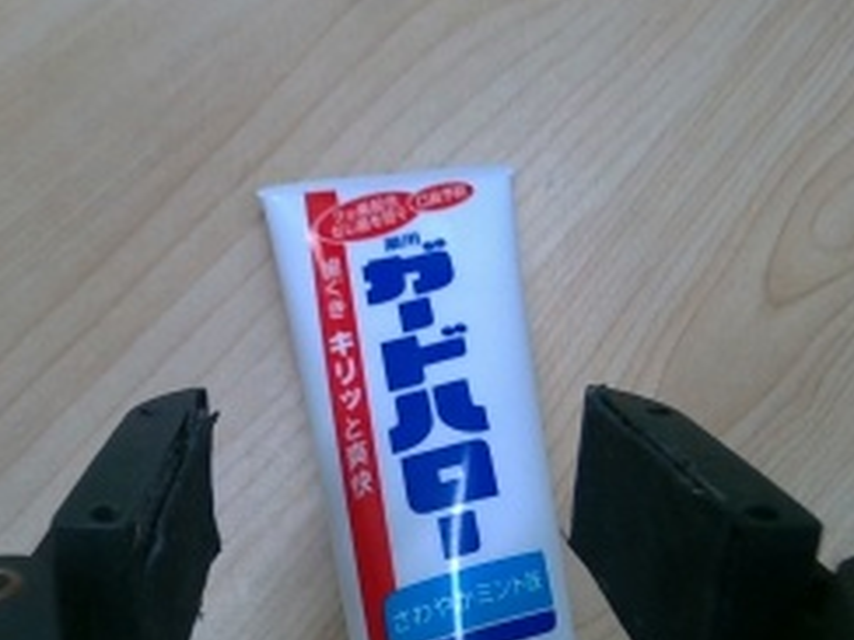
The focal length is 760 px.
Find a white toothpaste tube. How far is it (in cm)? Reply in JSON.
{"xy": [393, 246], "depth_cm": 16.9}
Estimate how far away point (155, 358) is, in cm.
18.3
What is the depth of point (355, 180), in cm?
18.1
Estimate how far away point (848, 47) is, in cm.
19.6
